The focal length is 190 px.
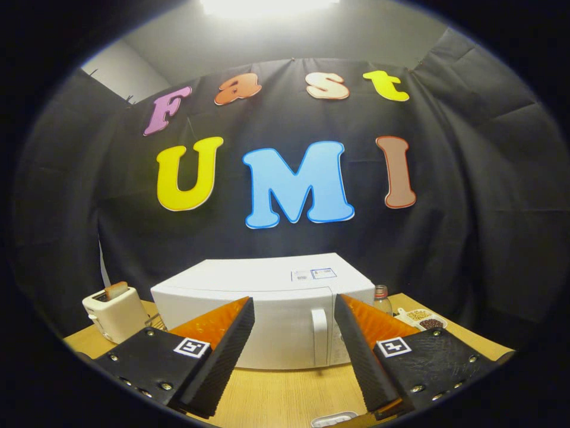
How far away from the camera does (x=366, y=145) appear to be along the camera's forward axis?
0.596m

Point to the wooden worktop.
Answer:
(279, 395)

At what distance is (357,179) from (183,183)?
1.987 feet

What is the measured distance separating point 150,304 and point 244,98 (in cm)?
109.6

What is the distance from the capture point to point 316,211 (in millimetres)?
593

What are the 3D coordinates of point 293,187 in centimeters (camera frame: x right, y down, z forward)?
(2.6, -9.5, 60.6)

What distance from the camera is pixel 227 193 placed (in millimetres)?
629

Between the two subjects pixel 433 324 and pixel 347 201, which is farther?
pixel 347 201

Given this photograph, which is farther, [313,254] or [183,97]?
[183,97]

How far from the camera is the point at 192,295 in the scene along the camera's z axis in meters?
0.272

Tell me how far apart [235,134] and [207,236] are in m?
0.435

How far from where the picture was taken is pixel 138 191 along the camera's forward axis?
0.653 m

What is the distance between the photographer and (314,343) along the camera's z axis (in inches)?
9.70

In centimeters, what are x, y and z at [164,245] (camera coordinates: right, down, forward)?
(-46.3, 13.1, 63.7)

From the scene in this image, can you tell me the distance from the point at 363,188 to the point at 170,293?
0.608 metres

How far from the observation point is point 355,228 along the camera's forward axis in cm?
58.4

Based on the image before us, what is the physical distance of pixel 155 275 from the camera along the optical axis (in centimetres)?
63.6

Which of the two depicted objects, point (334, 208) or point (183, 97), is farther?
point (183, 97)
